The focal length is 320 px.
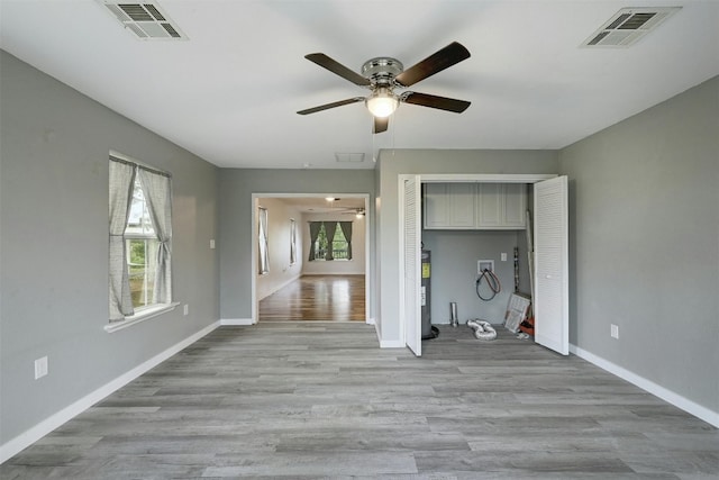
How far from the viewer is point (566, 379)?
304cm

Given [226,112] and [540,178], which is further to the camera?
[540,178]

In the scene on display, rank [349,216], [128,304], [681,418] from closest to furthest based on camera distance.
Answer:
[681,418]
[128,304]
[349,216]

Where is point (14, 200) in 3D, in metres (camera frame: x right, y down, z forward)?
(-2.15, -0.24, 2.00)

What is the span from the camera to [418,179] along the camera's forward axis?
3.52 meters

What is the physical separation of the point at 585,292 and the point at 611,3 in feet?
9.62

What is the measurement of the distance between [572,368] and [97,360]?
14.5 feet

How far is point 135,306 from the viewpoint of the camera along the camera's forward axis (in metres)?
3.33

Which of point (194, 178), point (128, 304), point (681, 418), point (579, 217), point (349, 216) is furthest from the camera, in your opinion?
point (349, 216)

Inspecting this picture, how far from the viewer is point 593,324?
136 inches

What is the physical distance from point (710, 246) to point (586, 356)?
171 centimetres

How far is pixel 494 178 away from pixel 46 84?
4.24 m

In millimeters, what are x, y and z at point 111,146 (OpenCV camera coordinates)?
(-2179, -820, 2832)

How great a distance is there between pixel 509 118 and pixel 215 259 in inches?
170

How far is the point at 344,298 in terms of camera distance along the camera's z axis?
743 cm

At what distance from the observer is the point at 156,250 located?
358cm

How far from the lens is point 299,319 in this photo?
5.42m

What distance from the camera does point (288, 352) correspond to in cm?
380

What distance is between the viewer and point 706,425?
90.1 inches

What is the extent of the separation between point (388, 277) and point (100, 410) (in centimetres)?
294

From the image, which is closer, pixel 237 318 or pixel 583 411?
pixel 583 411

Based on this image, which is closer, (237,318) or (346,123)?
(346,123)

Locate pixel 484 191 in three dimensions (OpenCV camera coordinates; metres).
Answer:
(1.78, -0.69, 4.57)
